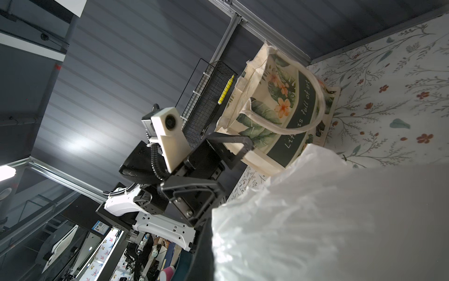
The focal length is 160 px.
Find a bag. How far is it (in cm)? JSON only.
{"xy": [279, 109], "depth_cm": 34.2}
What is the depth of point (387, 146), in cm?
28.0
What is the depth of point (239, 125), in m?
0.342
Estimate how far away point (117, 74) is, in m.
0.704
